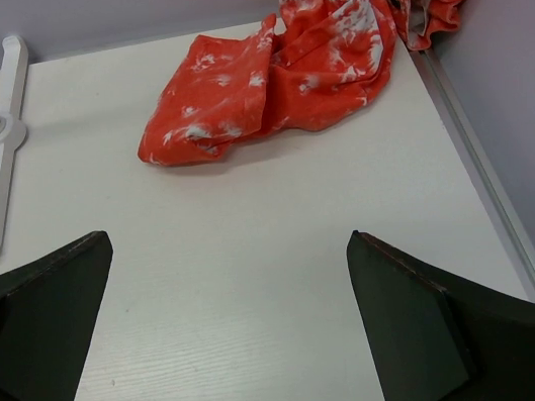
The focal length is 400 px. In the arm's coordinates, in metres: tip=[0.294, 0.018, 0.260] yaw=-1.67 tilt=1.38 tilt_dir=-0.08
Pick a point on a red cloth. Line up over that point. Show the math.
Red cloth: pixel (262, 85)
Spot straight below the gripper: (264, 346)
Error right in the picture ≈ 0.015 m
Error up in the picture ≈ 0.246 m
Picture right, in the arm's axes = (cos(yaw), sin(yaw)) = (cos(-1.67), sin(-1.67)) = (-0.099, -0.995)
Picture up, in the arm's axes = (-sin(yaw), cos(yaw)) = (0.995, -0.099)
Move = error right * picture right + error up * picture up = 0.015 * (-0.099, -0.995) + 0.246 * (0.995, -0.099) = (0.243, -0.039) m
Target = tip + move = (0.294, 0.018) + (0.243, -0.039) = (0.537, -0.021) m
Length of the move = sqrt(0.243^2 + (-0.039)^2) = 0.246 m
Lined up to begin with (within 0.02 m)? 0.246 >= 0.02, so no
